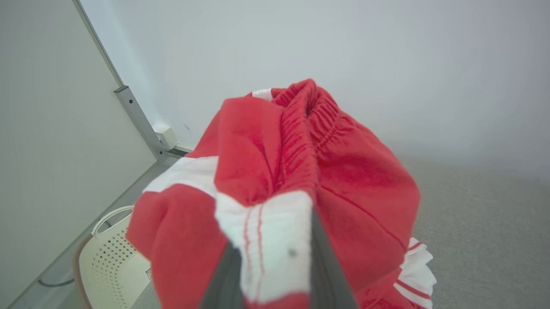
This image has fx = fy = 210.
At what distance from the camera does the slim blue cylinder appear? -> slim blue cylinder not visible
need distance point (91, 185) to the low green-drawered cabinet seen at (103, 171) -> not in view
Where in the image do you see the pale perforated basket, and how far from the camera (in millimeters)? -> (107, 257), 604 mm
